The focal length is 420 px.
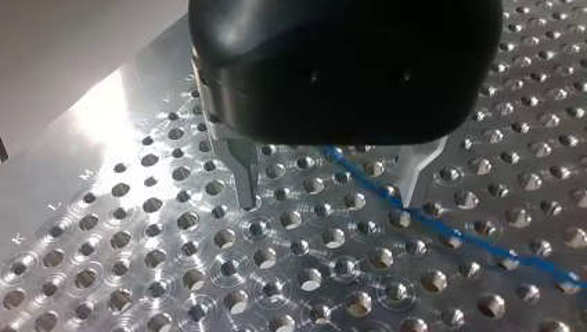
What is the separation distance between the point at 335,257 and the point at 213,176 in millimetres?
71

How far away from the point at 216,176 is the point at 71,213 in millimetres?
67

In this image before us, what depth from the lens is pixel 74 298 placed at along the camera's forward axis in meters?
0.165

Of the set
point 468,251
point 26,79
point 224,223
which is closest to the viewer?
point 468,251

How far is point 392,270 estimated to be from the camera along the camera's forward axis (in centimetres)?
15.7

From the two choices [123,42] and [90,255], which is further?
[123,42]

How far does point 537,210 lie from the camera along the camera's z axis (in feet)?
0.544

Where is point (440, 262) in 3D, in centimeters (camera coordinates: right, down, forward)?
(5.3, 3.1, 15.7)

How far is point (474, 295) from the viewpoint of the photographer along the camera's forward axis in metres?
0.148

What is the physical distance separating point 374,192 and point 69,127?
16.8 centimetres

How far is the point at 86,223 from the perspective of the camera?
189 mm

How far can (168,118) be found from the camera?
226 mm

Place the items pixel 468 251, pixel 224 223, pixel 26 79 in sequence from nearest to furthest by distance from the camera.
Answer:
1. pixel 468 251
2. pixel 224 223
3. pixel 26 79

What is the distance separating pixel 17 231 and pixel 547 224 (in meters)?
0.223

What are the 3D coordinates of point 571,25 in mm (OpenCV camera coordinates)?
(154, -87, 237)

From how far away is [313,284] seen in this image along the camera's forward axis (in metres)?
0.157

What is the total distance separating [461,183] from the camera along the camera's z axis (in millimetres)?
178

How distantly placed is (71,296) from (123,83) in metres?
0.134

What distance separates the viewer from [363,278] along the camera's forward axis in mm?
156

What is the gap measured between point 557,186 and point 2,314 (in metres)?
0.227

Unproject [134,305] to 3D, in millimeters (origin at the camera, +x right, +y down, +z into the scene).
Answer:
(-62, 48, 160)

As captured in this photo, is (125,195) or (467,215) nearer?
(467,215)

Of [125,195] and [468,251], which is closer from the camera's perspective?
[468,251]
